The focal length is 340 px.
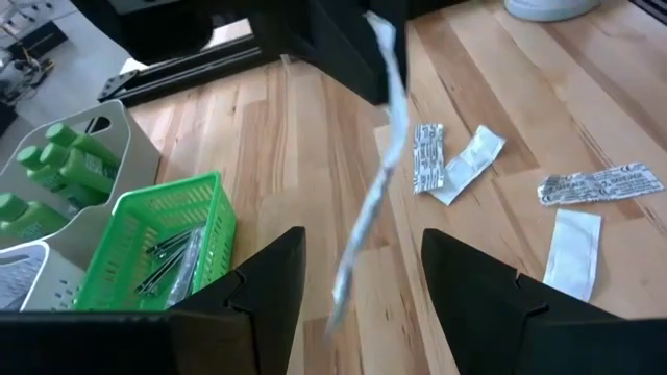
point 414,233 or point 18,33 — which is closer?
point 414,233

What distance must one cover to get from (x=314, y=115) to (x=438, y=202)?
197 mm

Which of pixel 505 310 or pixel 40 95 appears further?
pixel 40 95

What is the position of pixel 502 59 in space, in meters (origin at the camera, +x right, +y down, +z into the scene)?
(0.191, -0.149, 0.382)

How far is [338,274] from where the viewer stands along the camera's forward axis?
281 millimetres

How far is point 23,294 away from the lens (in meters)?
0.306

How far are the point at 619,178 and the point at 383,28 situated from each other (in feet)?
0.899

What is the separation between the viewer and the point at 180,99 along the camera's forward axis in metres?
0.532

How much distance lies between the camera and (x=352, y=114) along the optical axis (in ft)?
1.308

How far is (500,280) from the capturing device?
2.78 inches

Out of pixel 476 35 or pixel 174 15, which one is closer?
pixel 174 15

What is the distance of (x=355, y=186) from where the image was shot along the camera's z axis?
332mm

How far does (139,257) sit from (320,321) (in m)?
0.194

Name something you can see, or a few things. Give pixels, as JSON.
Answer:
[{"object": "thin white packet", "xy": [392, 157]}]

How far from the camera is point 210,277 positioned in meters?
0.269

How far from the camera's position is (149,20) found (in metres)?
0.137

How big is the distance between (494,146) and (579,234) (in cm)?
10.3

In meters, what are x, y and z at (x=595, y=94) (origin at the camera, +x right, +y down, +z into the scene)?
(0.248, -0.092, 0.319)
